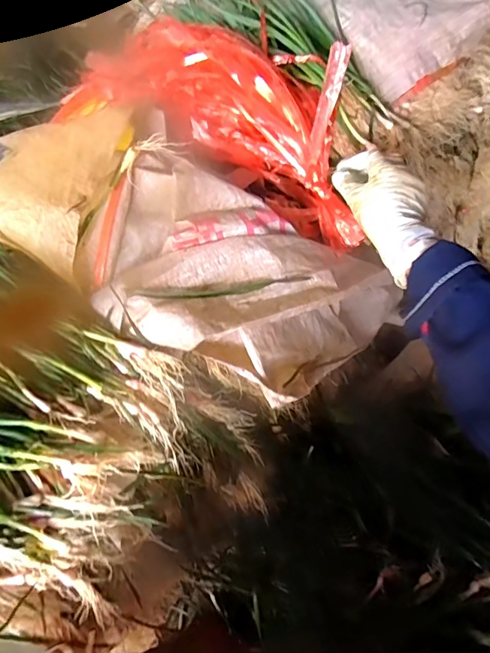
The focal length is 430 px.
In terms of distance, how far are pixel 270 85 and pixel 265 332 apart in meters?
0.336

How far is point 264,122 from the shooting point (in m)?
0.587

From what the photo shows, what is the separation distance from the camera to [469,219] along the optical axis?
942mm

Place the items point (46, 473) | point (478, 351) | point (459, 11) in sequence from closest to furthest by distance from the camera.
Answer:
point (478, 351)
point (46, 473)
point (459, 11)

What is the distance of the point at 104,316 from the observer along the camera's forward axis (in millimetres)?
534

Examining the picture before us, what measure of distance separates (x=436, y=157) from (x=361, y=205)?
0.399 meters

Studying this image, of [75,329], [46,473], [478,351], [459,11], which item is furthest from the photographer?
[459,11]

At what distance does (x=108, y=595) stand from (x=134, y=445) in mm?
175

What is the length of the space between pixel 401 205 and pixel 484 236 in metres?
0.906

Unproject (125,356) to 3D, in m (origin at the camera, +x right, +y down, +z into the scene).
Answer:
(-0.145, 0.036, 0.517)

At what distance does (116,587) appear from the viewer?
1.675 feet

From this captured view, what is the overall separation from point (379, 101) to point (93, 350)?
57.1 centimetres

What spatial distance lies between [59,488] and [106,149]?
0.396m

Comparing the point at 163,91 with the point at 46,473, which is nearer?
the point at 46,473

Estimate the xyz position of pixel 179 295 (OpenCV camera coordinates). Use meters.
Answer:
(-0.077, -0.036, 0.499)

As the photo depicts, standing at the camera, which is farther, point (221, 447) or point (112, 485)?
point (221, 447)

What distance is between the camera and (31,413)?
19.29 inches

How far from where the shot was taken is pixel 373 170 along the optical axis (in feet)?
1.561

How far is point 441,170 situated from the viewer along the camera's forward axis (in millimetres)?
797

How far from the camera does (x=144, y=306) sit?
0.502m

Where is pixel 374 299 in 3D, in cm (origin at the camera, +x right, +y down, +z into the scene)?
(21.0, -4.3, 69.4)

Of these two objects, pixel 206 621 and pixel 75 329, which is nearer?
pixel 75 329
